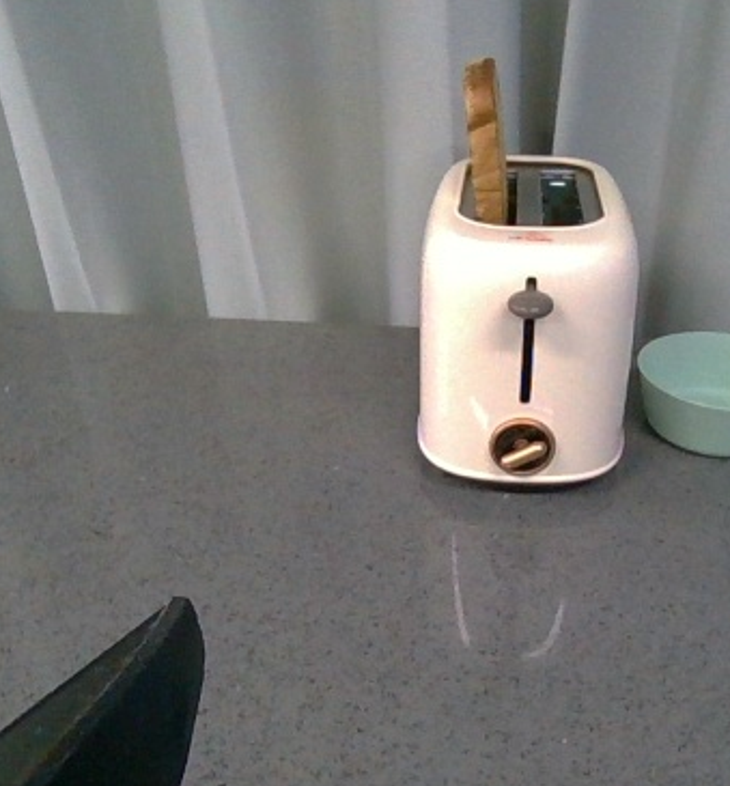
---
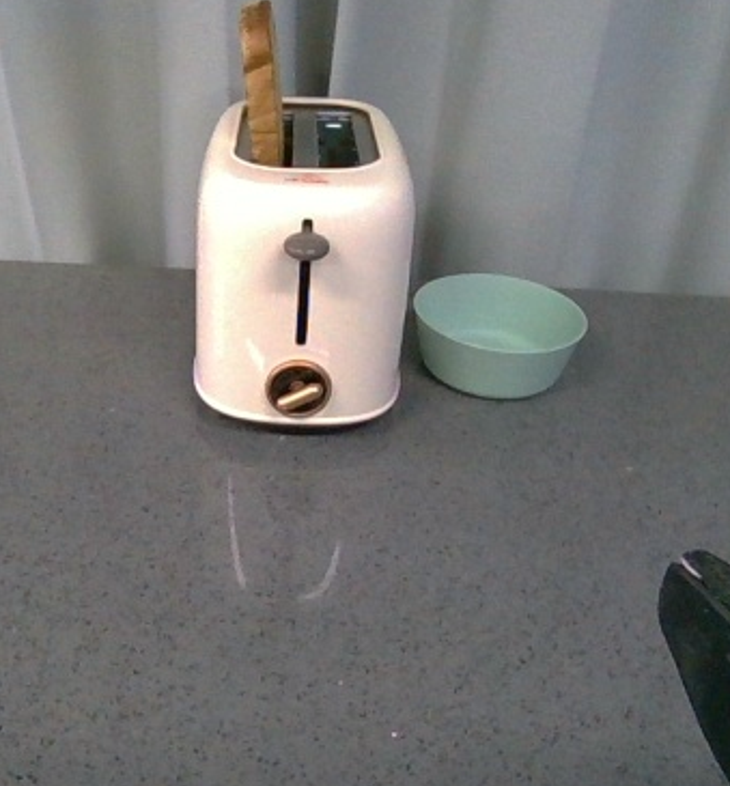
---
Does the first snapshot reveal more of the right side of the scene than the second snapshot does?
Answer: No.
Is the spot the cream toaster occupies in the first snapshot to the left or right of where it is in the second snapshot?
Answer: Right.
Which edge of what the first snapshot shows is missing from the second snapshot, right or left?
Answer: Left.
